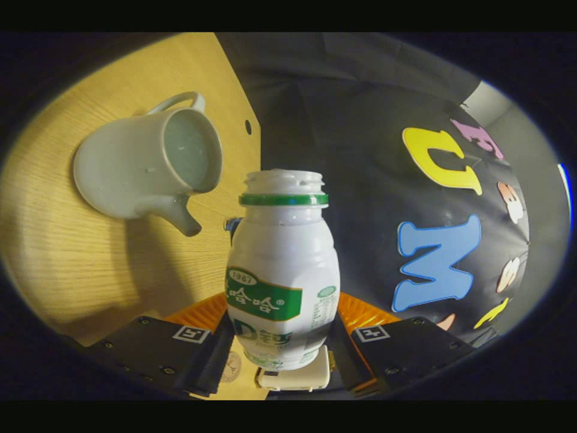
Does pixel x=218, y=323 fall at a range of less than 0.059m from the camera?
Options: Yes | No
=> No
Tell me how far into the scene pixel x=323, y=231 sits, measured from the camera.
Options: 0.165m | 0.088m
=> 0.088m
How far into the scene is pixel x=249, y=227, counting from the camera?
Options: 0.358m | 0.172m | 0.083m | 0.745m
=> 0.083m
